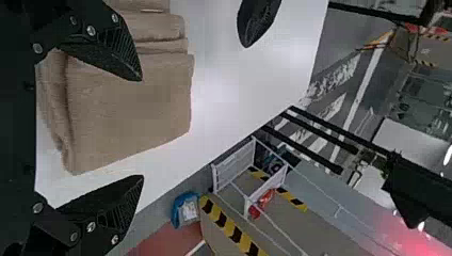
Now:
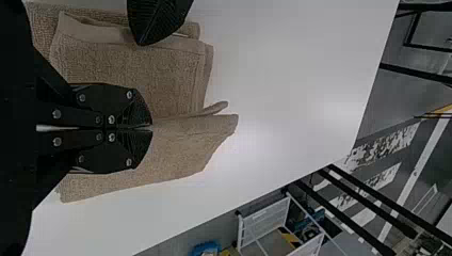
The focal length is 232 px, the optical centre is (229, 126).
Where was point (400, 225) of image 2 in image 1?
[346, 146]
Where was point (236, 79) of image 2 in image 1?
[204, 42]
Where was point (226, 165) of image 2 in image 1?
[205, 123]
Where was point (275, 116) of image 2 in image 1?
[242, 72]
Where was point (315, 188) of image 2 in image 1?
[276, 127]
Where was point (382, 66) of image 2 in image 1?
[329, 6]
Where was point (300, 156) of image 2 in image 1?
[265, 103]
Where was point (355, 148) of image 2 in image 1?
[308, 87]
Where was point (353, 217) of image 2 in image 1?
[309, 146]
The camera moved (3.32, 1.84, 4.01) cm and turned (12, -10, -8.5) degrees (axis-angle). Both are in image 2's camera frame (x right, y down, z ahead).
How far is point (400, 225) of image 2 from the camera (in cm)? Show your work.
Match in image 1: (346, 146)
Lens distortion: small
Without the rotation = (346, 146) rotated by (-12, 10, 8.5) degrees = (401, 226)
Parallax in x = 401 - 400 = 1 px, too small to triangulate
Depth by eye ~ 177.0 cm
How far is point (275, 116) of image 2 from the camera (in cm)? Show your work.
Match in image 1: (242, 72)
Lens distortion: small
Without the rotation = (242, 72) rotated by (-12, 10, 8.5) degrees = (287, 126)
Parallax in x = 287 - 275 = 12 px
Pixels from centre = 287 - 229 = 58 px
Depth = (focal length * move right - pixels from centre * move ahead) / parallax = (232 * 3.32 - 58 * 4.01) / 12 = (770.24 - 232.58) / 12 = 537.66 / 12 = 44.8 cm
